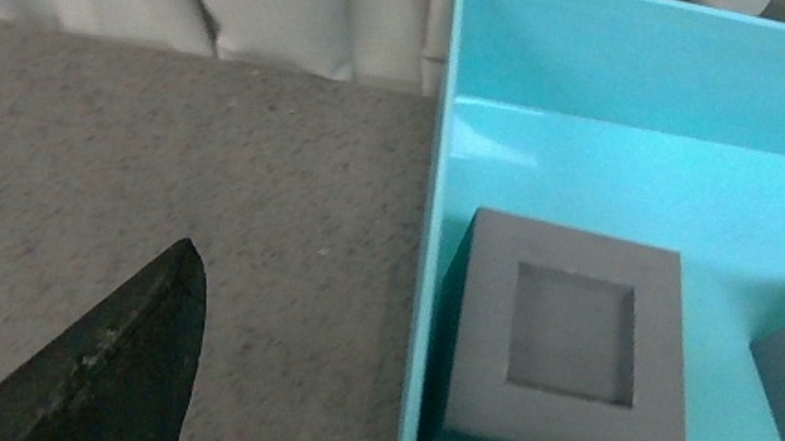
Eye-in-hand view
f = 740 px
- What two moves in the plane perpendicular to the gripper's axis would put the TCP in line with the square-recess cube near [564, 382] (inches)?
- 1.6 in to the right; 6.1 in down
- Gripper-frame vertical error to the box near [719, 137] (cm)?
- 16.6 cm down
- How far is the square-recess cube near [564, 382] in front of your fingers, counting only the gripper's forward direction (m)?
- approx. 0.113 m
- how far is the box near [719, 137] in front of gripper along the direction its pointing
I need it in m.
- approx. 0.311 m
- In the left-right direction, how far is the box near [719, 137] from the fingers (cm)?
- 16.7 cm to the right
